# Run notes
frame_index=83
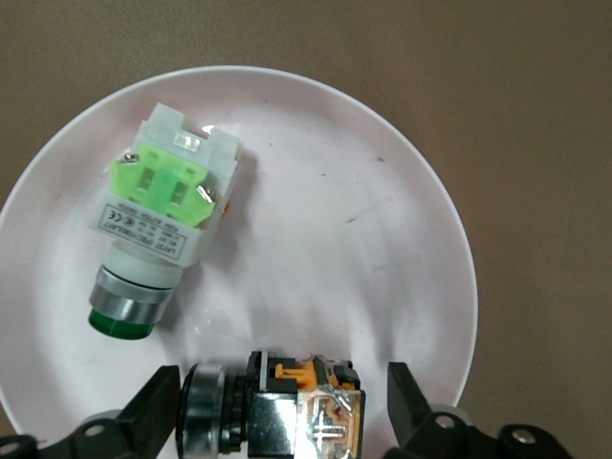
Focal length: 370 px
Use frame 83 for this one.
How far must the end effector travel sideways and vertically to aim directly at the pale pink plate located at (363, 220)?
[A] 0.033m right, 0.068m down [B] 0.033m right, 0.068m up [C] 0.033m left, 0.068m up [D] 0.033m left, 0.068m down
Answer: B
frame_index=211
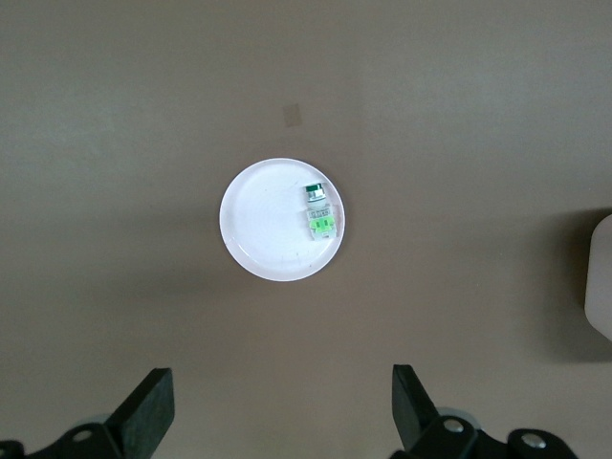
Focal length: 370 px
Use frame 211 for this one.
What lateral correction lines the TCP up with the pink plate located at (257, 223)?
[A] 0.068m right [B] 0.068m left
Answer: B
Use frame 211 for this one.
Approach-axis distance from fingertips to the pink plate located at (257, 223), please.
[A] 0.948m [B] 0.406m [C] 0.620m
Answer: B
